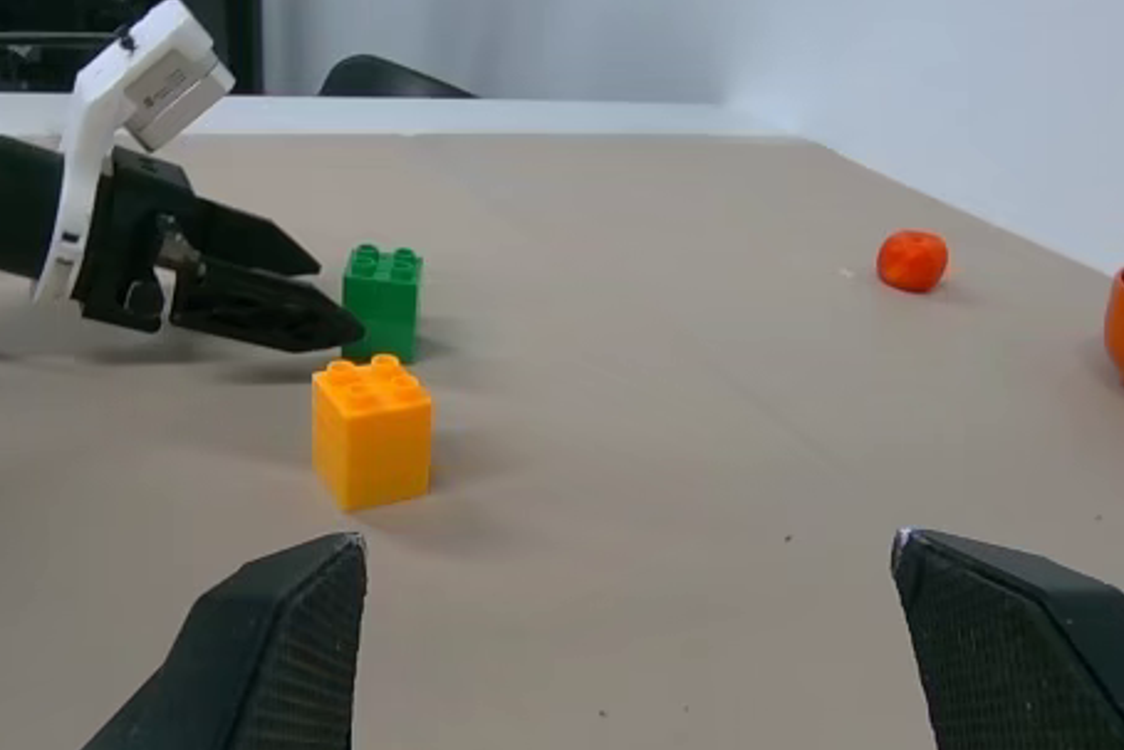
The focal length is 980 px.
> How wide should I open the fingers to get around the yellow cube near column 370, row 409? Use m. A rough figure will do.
0.04 m
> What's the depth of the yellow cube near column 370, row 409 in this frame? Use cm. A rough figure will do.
31 cm
